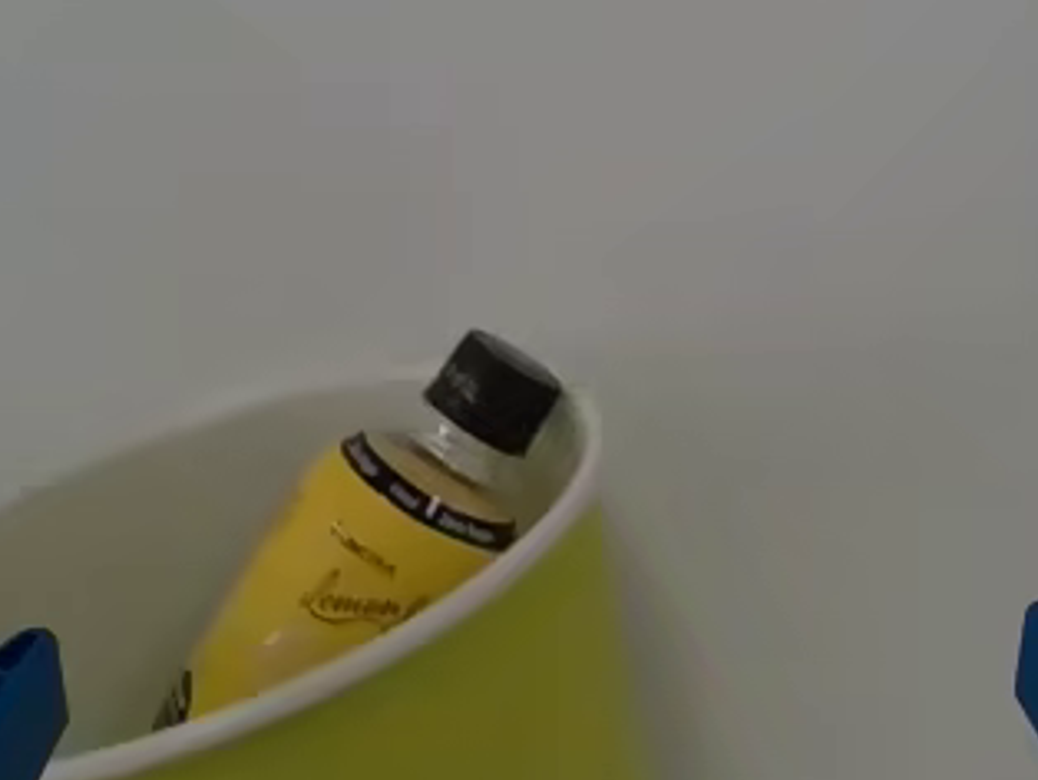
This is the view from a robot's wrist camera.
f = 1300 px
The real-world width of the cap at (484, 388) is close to 2.9 cm.
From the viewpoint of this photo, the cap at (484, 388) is 33.2 cm away.
